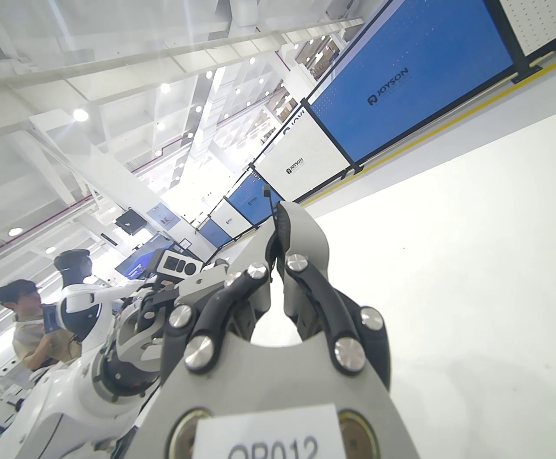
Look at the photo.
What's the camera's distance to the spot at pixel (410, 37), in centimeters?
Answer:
139.2
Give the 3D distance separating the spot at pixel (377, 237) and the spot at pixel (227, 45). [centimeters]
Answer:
505.1
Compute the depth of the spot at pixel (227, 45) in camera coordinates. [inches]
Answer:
150.8
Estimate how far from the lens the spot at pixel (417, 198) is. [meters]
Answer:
0.385
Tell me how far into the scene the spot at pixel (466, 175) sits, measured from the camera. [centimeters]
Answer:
33.8
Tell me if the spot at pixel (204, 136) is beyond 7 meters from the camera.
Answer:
no
